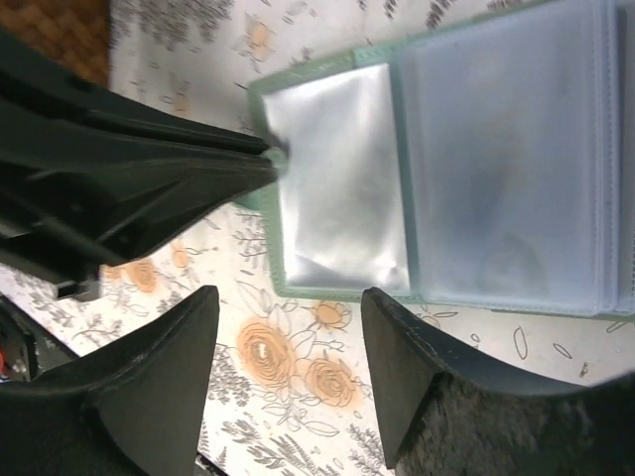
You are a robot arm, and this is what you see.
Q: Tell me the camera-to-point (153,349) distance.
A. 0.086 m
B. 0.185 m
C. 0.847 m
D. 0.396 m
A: A. 0.086 m
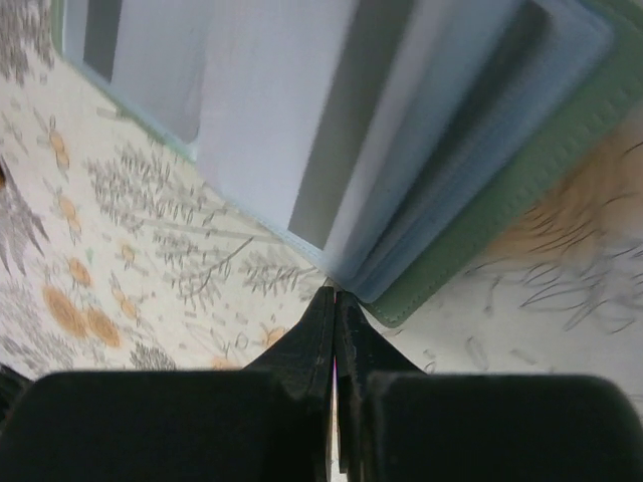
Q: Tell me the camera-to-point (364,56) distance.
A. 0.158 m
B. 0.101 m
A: B. 0.101 m
